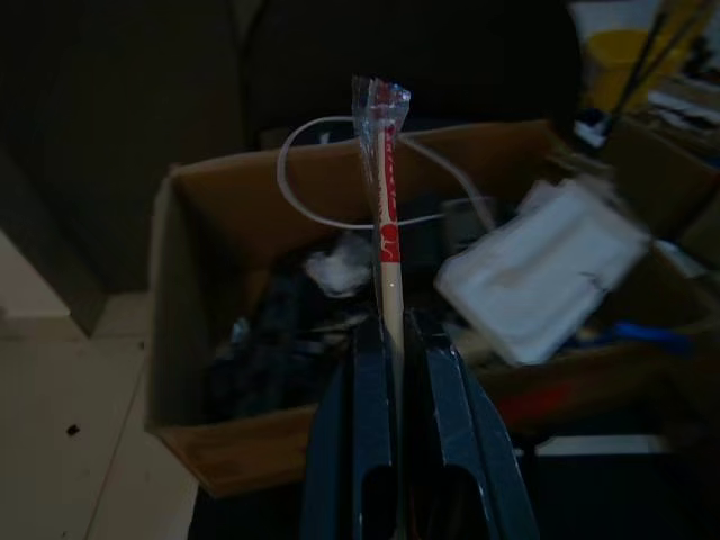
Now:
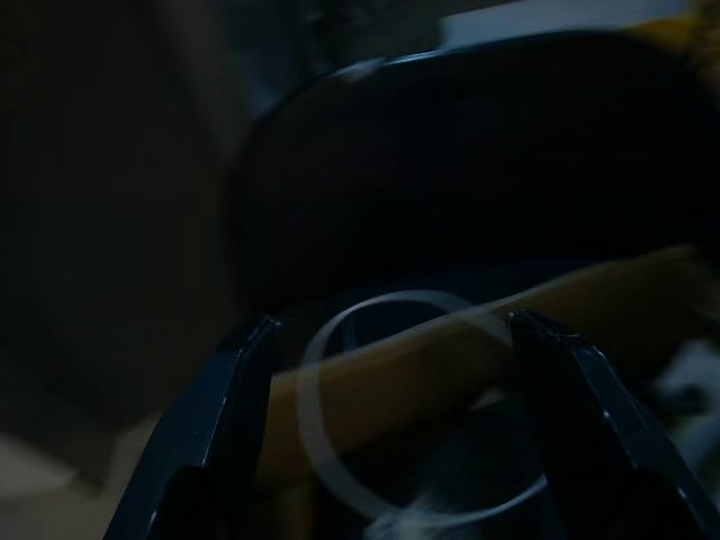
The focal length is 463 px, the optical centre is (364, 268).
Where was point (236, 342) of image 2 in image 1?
on the gripper
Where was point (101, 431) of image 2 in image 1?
[98, 285]
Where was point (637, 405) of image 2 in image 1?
on the gripper
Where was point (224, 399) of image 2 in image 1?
on the gripper
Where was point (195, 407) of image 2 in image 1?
on the gripper
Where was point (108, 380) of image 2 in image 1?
[114, 238]
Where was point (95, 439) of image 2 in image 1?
[91, 289]
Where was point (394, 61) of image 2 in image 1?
out of view
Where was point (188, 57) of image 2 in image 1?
out of view
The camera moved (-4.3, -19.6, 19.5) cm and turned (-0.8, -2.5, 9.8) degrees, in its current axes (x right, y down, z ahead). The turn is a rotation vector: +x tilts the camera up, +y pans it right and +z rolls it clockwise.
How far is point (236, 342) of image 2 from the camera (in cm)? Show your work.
Match in image 1: it moves with the camera, so can't triangulate
Estimated depth ≈ 9.0 cm
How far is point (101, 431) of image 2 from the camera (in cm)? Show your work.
Match in image 1: (98, 285)
Lens distortion: small
Corrected for the turn = (98, 285) rotated by (0.8, 2.5, -9.8) degrees = (130, 320)
Disparity in y = 320 − 431 = -111 px
Pixels from centre = 320 − 268 = 52 px
Depth = (focal length × move down − pixels from centre × move ahead) ÷ disparity = (463 × (-19.6) − 52 × 19.5) ÷ (-111) = (-9074.8 − 1014) ÷ (-111) = -10088.8 ÷ (-111) = 90.9 cm
